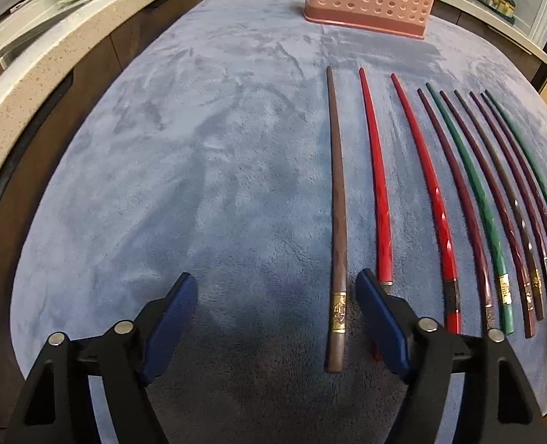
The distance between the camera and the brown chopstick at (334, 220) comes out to 0.14 m.
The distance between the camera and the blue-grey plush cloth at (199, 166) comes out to 0.16 m.
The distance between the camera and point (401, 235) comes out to 0.14 m.
